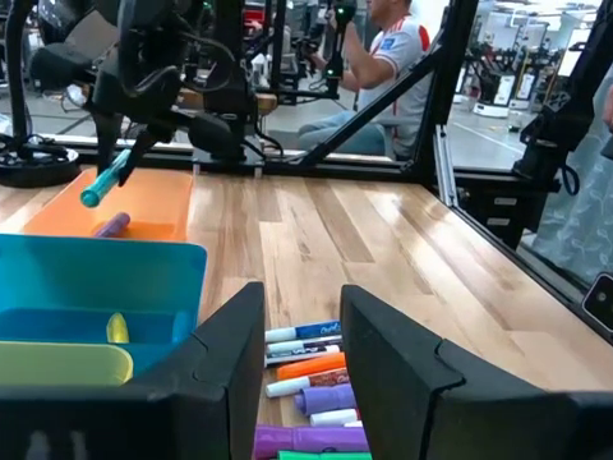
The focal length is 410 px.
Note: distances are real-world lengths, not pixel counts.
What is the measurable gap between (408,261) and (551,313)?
15.5cm

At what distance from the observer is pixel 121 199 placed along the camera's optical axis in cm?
51.6

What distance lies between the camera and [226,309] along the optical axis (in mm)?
85

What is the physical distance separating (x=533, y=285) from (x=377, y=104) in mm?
409

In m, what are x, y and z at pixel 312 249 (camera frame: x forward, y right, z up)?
(0.514, 0.006, -0.025)

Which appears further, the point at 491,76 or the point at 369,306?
the point at 491,76

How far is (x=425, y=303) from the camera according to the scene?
433mm

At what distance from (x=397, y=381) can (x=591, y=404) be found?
0.126 feet

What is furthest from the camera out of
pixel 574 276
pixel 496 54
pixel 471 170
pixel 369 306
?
pixel 496 54

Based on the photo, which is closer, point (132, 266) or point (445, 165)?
point (132, 266)

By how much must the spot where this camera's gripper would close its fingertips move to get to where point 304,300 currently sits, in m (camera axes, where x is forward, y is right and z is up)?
(0.300, -0.004, -0.050)

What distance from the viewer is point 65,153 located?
0.646 meters

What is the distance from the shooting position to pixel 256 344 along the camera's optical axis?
7.9 cm

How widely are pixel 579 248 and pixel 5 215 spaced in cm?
355.1

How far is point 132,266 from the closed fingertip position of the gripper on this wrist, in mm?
269

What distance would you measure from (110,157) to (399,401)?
0.407 metres

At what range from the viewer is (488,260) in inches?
21.62

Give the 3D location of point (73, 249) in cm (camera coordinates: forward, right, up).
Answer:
(32.3, -19.1, -1.6)

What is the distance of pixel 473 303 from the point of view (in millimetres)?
442

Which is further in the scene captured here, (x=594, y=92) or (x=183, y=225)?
(x=594, y=92)

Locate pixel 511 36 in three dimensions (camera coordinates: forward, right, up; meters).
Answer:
(4.141, 1.957, 1.859)

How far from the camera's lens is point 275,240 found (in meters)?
0.524

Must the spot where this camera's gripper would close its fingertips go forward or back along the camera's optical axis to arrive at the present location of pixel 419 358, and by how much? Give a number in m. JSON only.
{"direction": "back", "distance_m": 0.041}

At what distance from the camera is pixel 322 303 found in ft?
1.342

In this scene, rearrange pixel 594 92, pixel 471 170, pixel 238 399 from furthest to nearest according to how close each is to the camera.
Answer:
pixel 471 170
pixel 594 92
pixel 238 399

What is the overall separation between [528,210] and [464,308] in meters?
0.574

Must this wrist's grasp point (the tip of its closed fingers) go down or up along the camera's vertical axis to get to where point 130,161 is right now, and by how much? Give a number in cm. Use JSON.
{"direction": "up", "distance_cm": 8.9}
